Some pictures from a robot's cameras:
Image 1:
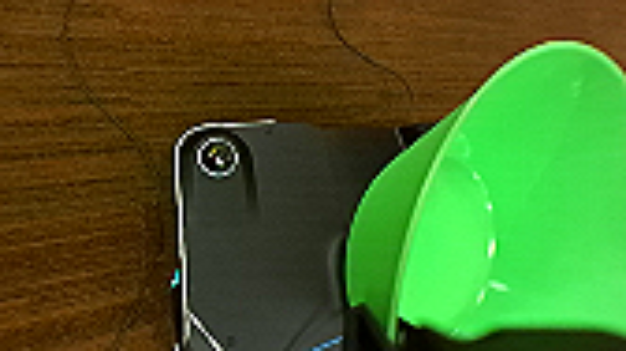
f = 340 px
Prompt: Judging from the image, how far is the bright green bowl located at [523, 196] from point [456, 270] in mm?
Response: 57 millimeters

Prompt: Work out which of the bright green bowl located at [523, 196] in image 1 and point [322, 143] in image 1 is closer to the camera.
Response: the bright green bowl located at [523, 196] in image 1

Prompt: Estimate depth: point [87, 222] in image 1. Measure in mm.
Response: 515 millimeters

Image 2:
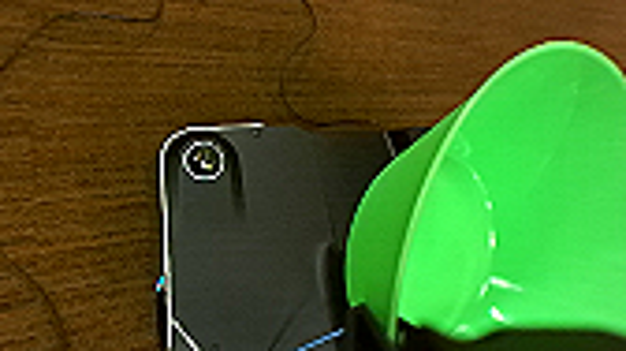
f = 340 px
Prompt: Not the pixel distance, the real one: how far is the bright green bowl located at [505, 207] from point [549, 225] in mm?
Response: 23 millimeters

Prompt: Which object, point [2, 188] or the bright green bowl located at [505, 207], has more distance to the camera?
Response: point [2, 188]

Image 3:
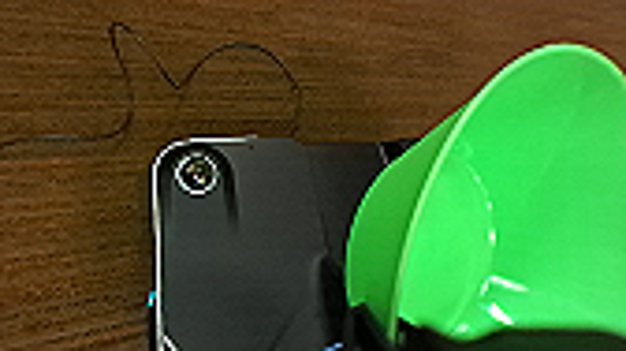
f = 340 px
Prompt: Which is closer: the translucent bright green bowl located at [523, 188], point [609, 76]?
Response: point [609, 76]

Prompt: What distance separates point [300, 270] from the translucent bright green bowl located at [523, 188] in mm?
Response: 343 millimeters

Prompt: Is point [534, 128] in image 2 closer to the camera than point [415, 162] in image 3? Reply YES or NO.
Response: NO

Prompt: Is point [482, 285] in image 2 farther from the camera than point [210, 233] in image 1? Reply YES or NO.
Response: NO

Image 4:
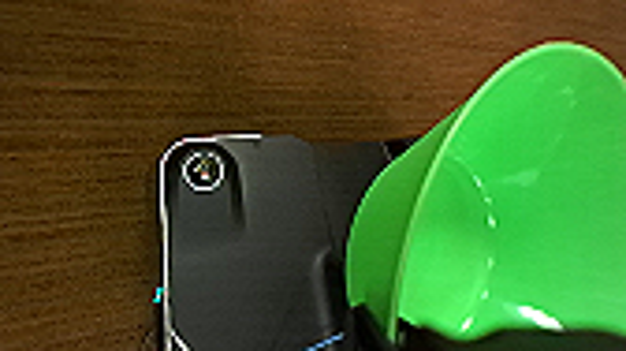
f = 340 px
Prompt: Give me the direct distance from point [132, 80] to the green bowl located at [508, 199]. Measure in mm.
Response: 705 millimeters

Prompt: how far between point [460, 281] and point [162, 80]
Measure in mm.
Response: 679 millimeters

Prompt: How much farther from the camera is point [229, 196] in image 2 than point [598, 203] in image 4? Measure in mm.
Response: 308 millimeters

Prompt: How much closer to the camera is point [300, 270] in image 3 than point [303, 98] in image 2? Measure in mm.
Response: 307 millimeters

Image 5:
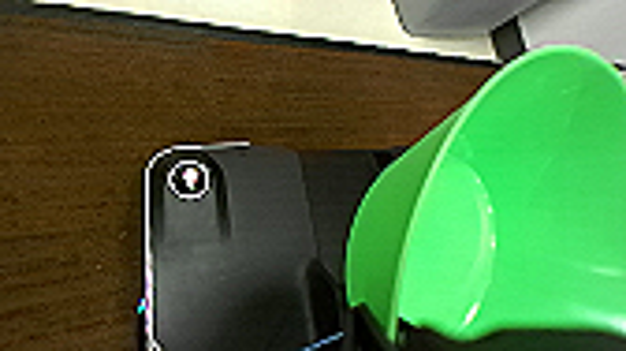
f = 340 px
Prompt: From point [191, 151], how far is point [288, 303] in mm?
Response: 256 millimeters

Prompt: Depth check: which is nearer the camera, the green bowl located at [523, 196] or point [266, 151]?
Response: the green bowl located at [523, 196]

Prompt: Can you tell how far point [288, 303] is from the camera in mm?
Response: 461 millimeters

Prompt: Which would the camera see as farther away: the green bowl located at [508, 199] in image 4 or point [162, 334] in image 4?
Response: point [162, 334] in image 4

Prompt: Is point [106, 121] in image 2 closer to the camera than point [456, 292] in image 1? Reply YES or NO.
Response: NO

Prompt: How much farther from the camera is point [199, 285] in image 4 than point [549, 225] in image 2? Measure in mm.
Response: 251 millimeters

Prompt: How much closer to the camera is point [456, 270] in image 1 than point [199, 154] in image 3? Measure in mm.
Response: 292 millimeters

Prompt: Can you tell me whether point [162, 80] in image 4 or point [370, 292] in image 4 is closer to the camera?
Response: point [370, 292] in image 4

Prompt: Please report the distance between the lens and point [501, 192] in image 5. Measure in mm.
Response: 190 millimeters

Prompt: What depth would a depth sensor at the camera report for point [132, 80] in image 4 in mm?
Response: 672 millimeters

